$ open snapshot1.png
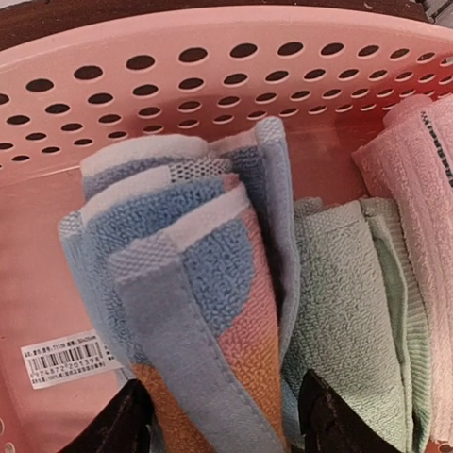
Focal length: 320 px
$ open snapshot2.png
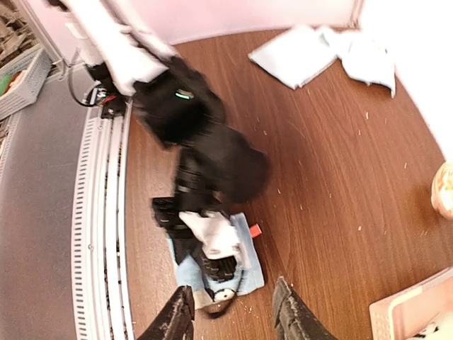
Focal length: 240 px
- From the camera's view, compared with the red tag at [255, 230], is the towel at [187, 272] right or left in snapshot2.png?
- Left
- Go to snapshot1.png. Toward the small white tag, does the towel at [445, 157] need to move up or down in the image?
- Down
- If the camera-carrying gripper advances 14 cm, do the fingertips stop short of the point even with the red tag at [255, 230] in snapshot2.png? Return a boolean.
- True
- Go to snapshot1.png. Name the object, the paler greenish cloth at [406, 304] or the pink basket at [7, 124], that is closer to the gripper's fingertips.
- The paler greenish cloth
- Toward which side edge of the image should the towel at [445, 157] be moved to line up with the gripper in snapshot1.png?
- Left
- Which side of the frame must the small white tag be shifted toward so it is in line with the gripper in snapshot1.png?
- Right
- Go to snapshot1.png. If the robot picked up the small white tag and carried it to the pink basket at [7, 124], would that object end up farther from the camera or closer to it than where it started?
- Closer
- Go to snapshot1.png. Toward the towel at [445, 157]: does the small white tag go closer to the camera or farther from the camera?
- Closer
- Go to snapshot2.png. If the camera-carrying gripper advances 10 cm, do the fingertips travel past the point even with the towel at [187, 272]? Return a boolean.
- False
